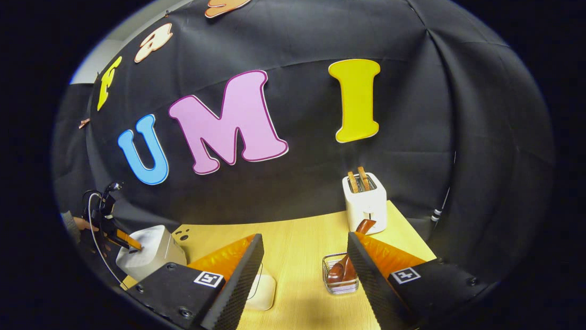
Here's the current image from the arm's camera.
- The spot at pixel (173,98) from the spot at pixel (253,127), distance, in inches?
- I get 12.7 inches.
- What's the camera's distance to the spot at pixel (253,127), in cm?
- It's about 46.9 centimetres away.
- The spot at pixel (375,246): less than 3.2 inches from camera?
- No
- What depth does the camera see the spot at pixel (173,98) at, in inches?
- 16.8 inches, roughly.
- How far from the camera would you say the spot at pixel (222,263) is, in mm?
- Maybe 89 millimetres.
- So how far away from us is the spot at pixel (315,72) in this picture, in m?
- Somewhere near 0.413 metres.
